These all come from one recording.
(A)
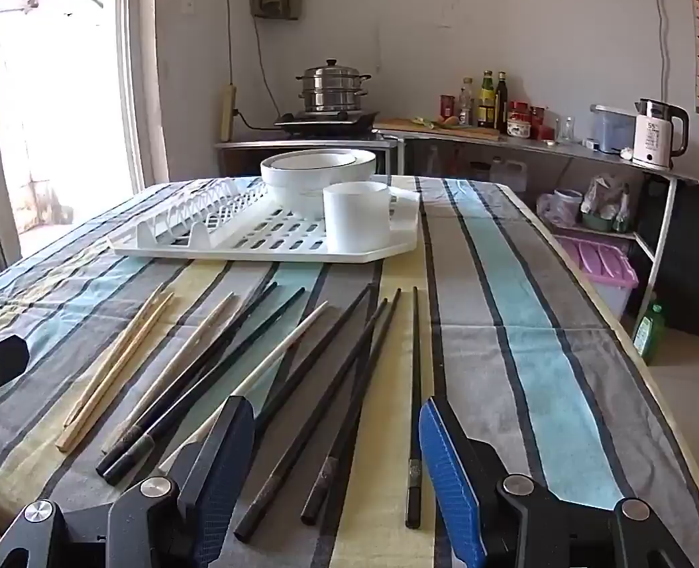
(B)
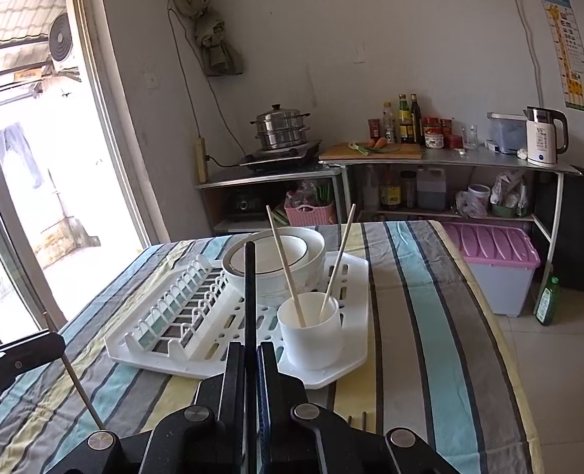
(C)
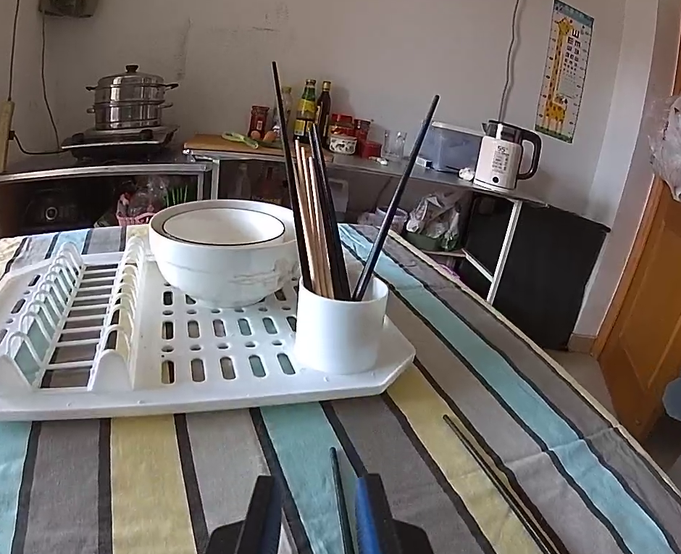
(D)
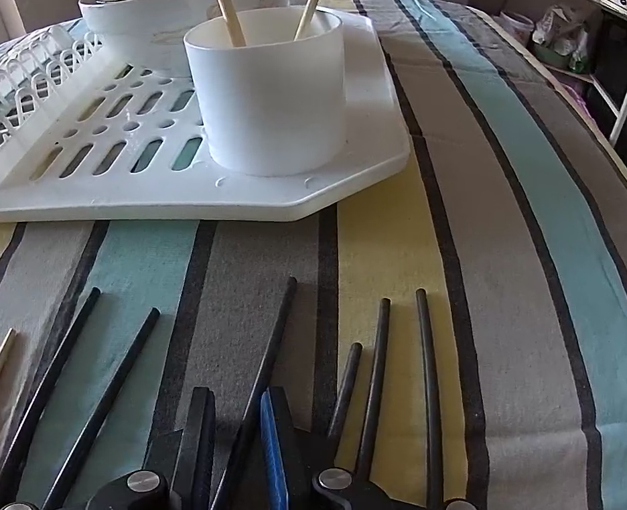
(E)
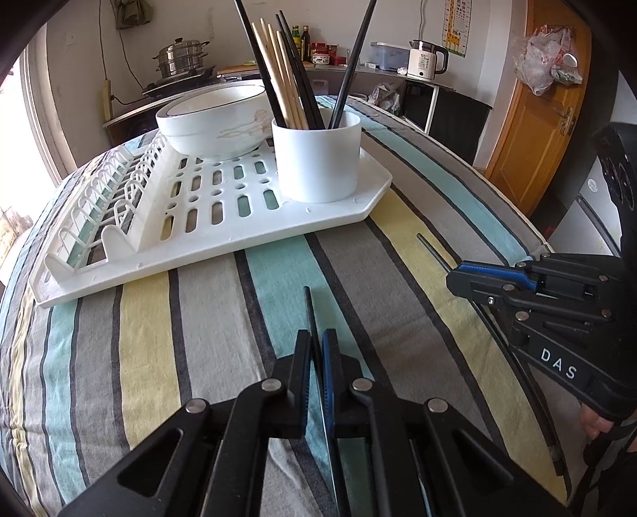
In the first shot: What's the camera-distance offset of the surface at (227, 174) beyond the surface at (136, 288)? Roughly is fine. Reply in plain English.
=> It's 1.26 m farther away.
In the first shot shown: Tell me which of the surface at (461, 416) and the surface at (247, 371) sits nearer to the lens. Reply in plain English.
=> The surface at (461, 416) is closer to the camera.
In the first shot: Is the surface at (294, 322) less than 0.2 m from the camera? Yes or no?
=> No
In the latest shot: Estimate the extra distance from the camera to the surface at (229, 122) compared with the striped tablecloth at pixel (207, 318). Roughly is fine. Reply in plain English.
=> Around 0.05 m deeper.
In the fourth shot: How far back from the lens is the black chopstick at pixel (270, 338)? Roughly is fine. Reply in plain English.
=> Depth: 0.14 m.
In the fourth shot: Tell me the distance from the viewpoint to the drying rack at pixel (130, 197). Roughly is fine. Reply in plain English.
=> Somewhere near 0.17 m.
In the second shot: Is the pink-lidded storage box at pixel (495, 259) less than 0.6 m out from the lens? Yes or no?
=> No
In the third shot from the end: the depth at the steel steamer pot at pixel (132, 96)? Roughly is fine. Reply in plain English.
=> That's 1.22 m.
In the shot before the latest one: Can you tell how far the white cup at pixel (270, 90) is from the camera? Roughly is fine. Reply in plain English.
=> Close to 0.15 m.
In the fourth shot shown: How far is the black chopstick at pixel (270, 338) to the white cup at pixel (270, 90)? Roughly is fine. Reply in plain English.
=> Close to 0.09 m.
